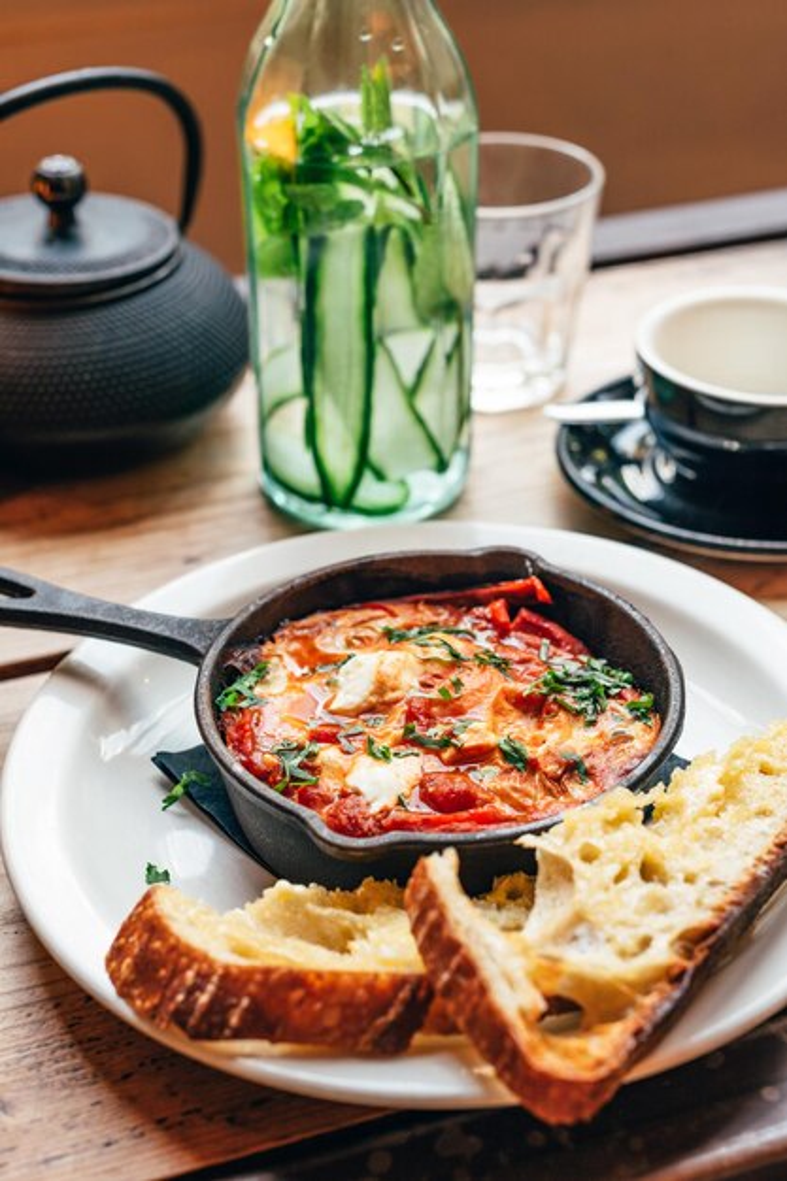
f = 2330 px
Let me know the length of the chopped parsley garnish at (582,685). In millimetres, please. No need to be exact. -> It's 33 mm long.
What's the minimum gripper opening that fits around the cucumber slice in bottle at (340,355) in millimetres? No need to be exact. -> Close to 25 mm.
What's nearer the camera in this picture, the red pepper piece at (487,593) or the clear drinking glass at (529,265)? -> the red pepper piece
Report the depth value at the cucumber slice in bottle at (340,355). In millimetres, please. No need to be exact. -> I'd say 841 mm.
The cucumber slice in bottle at (340,355), length end to end in millimetres? No need to be exact. -> Looks like 100 mm.
Longest visible extent of the clear drinking glass at (529,265) in millimetres? No need to be exact. -> It measures roughly 116 mm.
What is the longest dimension of the red pepper piece at (487,593) in millimetres? No need to be exact. -> I'd guess 49 mm.
What is the depth value of the crusty bread at (287,964) in millimetres? No need to be exact. -> The camera is 623 mm from the crusty bread at (287,964).
